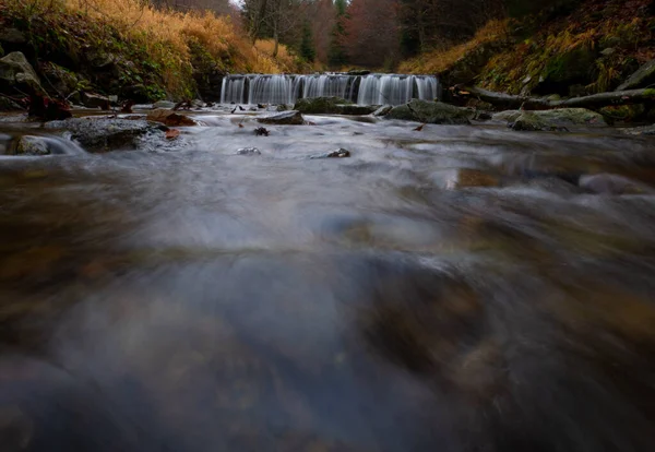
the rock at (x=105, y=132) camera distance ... 2.89 m.
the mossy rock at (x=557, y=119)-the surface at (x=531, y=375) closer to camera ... The surface at (x=531, y=375).
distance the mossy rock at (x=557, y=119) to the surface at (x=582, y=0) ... 3.69 m.
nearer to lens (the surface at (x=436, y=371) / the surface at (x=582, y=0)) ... The surface at (x=436, y=371).
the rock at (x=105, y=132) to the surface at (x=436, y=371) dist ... 2.54 m.
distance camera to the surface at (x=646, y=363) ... 1.33 m.
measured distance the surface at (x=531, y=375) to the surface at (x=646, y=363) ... 0.35 m.
